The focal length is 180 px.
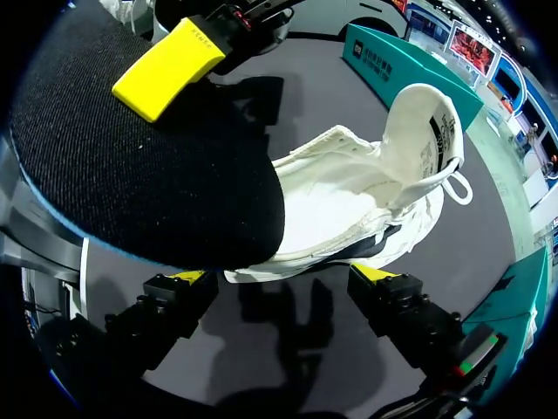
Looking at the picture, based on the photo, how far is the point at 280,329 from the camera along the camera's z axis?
6.17 inches

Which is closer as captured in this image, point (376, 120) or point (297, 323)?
point (297, 323)

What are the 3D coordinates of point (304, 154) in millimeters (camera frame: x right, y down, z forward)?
(16, -33, 131)

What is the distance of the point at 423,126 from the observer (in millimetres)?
80

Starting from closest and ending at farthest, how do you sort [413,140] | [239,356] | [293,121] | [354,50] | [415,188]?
[415,188] → [413,140] → [239,356] → [293,121] → [354,50]

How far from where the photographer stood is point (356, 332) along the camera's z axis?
151 millimetres

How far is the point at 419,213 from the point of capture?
149mm

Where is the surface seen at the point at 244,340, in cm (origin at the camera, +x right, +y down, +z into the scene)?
(-4.0, 14.6, 15.0)

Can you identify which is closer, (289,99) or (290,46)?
(289,99)

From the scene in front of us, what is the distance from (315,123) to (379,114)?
15.3 cm

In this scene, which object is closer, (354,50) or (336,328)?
(336,328)

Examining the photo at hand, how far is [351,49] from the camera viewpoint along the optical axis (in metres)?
0.39

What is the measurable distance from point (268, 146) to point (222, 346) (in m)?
0.27

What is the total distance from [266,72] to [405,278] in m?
0.49

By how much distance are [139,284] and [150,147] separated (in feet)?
0.76

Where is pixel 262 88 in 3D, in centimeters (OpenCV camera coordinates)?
(-4.4, -24.2, 34.5)

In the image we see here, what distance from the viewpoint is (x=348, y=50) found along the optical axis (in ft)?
1.34

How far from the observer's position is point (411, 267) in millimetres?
180

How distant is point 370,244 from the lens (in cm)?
13.5

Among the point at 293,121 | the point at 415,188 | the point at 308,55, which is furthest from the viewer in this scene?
the point at 308,55

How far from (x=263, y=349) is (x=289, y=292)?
0.07 metres

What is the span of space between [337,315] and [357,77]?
0.53 m

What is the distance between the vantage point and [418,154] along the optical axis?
0.329ft
